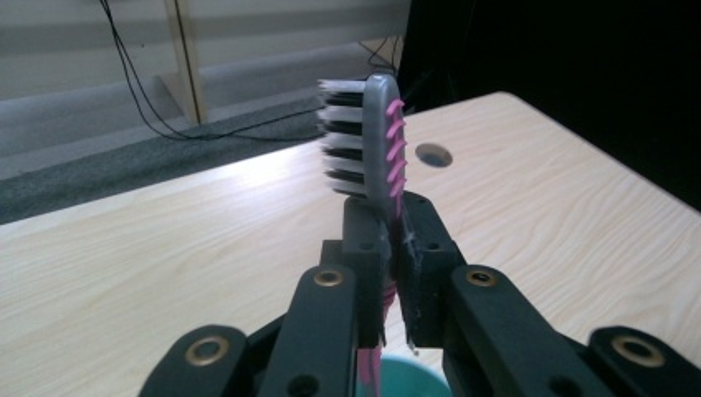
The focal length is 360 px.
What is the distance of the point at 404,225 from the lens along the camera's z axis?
0.093m

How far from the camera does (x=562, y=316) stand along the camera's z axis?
12.70 inches

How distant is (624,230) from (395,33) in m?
1.584

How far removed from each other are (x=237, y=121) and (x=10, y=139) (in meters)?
0.769

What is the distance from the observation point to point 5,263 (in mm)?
287

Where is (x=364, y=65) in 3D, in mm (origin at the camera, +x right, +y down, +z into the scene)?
(76, -743, 1994)

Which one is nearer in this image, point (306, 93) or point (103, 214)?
point (103, 214)

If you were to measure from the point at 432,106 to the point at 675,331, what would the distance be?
131.1 centimetres

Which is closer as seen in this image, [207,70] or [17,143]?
[17,143]

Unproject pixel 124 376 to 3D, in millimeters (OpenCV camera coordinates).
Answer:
(-155, 122, 244)

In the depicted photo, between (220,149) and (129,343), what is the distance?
1195mm

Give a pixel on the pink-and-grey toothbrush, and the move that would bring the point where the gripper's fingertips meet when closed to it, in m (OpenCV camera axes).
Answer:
(376, 141), offset (-0.003, -0.021, -0.027)

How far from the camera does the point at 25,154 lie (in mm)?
1214

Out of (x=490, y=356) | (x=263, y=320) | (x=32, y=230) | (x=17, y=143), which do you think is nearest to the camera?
(x=490, y=356)

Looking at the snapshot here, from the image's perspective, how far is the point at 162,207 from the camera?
13.64 inches

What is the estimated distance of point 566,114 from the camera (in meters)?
1.043

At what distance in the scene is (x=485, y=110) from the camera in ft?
1.833

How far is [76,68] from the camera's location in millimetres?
1075
